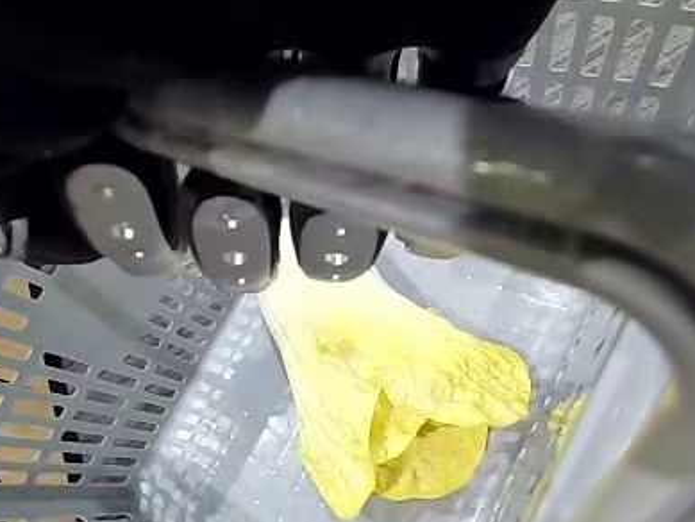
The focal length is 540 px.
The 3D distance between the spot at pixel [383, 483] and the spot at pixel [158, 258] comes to 0.238 meters.
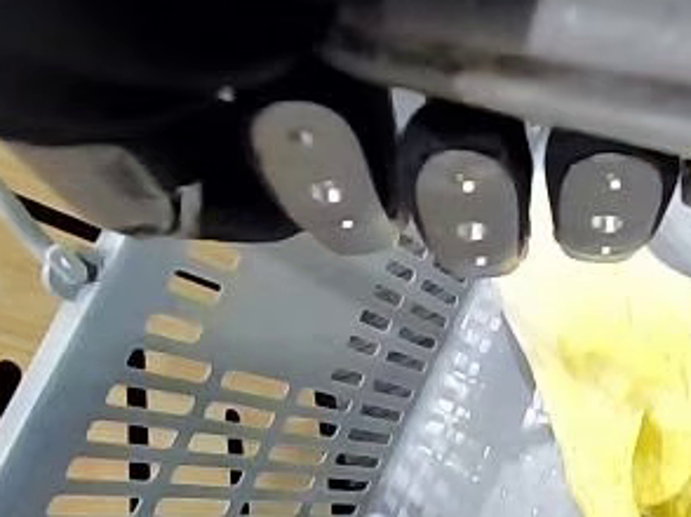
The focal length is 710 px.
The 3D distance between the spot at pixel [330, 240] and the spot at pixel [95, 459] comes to 0.223 meters.
